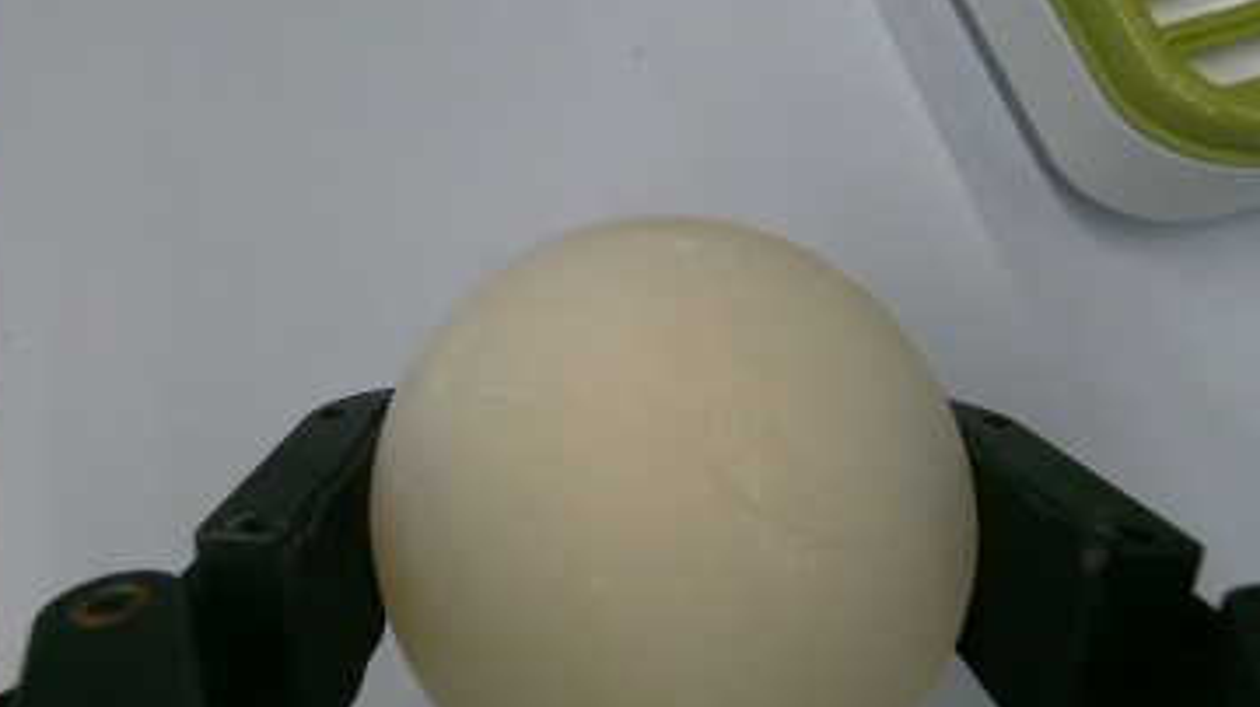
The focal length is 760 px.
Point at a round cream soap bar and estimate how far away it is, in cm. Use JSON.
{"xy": [673, 498], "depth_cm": 6.9}
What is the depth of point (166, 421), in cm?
16.0
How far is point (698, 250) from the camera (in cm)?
7.7
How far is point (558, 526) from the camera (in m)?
0.070
